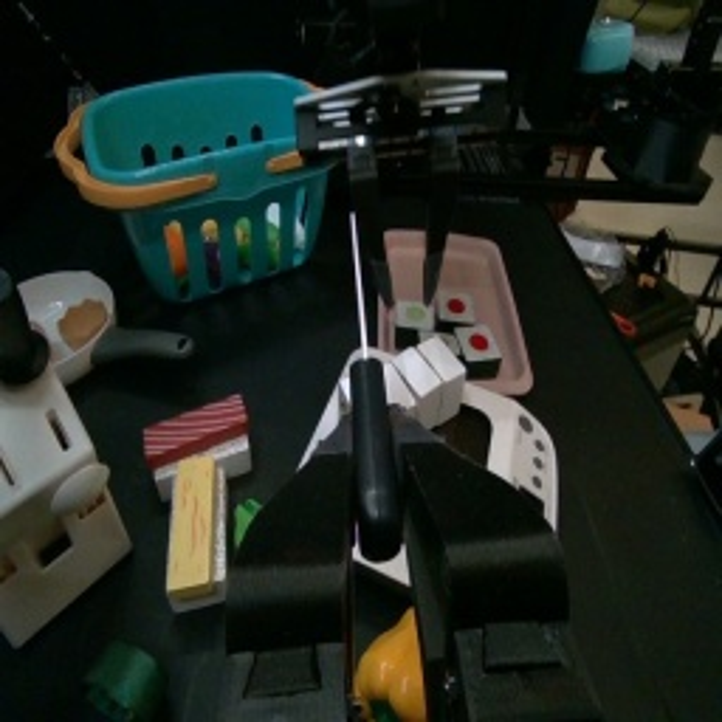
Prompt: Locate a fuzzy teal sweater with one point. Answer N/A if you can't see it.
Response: N/A

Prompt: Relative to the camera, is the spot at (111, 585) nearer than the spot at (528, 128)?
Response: Yes.

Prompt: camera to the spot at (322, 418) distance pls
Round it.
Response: 38 centimetres.

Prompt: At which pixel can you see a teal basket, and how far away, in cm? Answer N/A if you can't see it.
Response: (198, 170), 38 centimetres

